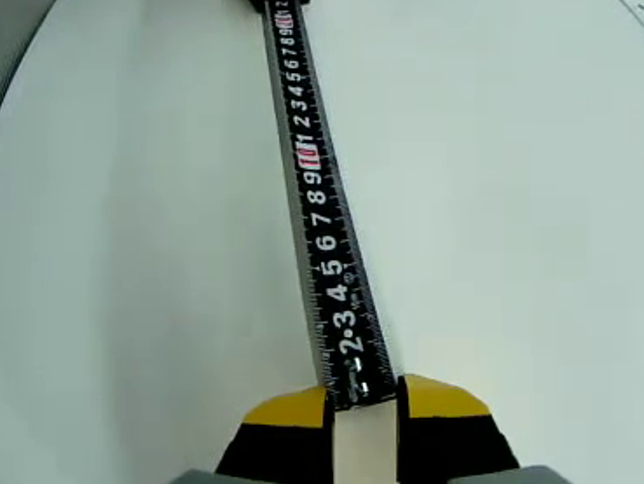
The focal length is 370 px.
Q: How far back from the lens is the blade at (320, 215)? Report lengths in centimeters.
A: 15 cm
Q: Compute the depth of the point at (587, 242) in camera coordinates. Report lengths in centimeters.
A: 14 cm
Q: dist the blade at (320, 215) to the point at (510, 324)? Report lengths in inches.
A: 4 in
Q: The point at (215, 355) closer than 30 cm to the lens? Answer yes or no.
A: yes
